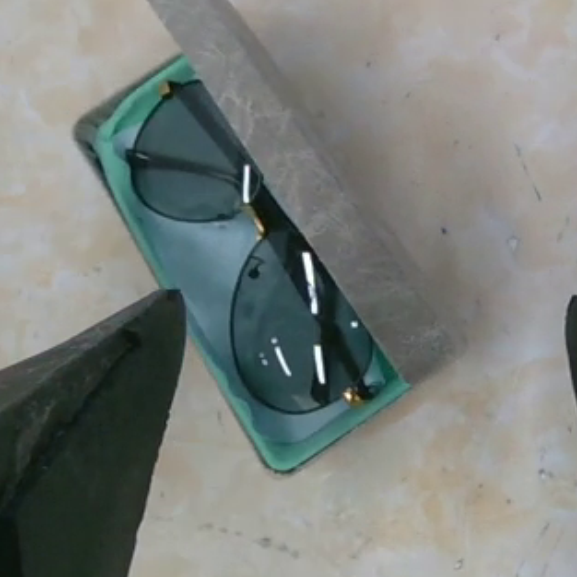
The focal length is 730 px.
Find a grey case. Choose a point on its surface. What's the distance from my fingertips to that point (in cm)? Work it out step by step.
Where the fingertips would meet: at (376, 307), depth ≈ 14.9 cm
Grey case: at (294, 157), depth ≈ 20.0 cm
Ahead = object depth − fingertip depth = 20.0 − 14.9 = 5.1 cm
Right of the fingertips ≈ -2.4 cm
Down from the fingertips ≈ -3.4 cm
Distance = √(ahead² + right² + down²) = √(5.1² + (-2.4)² + (-3.4)²) = 6.6 cm
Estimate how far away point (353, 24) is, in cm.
29.9
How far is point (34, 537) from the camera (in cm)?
8.6
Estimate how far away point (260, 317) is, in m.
0.27
